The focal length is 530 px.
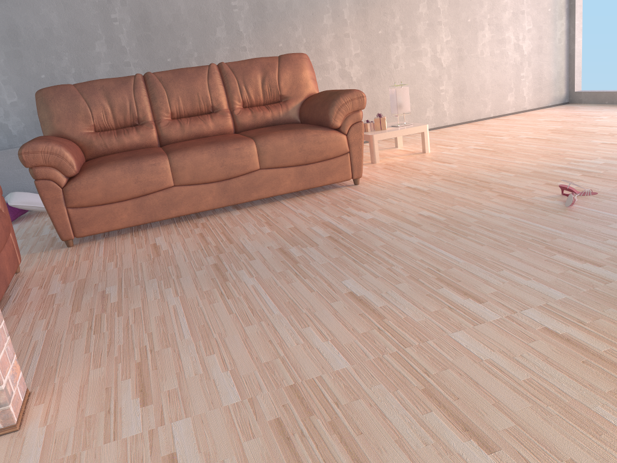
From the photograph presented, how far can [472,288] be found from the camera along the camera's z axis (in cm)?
194

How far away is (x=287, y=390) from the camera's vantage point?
1487 millimetres

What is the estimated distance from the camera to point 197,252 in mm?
2805

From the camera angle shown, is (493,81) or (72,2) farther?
(493,81)

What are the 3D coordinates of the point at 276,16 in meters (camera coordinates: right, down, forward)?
(-0.30, -2.01, 5.00)

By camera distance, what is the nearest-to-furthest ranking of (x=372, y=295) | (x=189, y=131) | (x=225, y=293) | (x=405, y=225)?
1. (x=372, y=295)
2. (x=225, y=293)
3. (x=405, y=225)
4. (x=189, y=131)

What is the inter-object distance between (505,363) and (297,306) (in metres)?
0.79

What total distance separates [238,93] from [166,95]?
525 mm

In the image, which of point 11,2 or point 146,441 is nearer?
point 146,441

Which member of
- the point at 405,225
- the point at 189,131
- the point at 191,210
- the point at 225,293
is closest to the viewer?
the point at 225,293

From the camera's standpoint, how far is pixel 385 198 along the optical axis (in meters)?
3.32

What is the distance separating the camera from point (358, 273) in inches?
87.5

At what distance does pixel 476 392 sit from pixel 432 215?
1.59m

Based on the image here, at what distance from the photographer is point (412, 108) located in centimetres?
568

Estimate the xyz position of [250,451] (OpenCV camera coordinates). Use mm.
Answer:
(-138, 521, 1267)

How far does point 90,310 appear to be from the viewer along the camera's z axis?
224cm

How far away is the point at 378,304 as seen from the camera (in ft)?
6.30

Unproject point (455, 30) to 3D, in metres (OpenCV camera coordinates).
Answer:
(1.55, -2.12, 5.64)

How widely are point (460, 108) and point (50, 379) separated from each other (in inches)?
204

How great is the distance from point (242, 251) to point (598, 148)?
2.75m

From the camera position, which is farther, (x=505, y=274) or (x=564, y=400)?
(x=505, y=274)

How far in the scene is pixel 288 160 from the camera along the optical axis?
11.6 ft

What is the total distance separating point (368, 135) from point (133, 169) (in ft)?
6.56
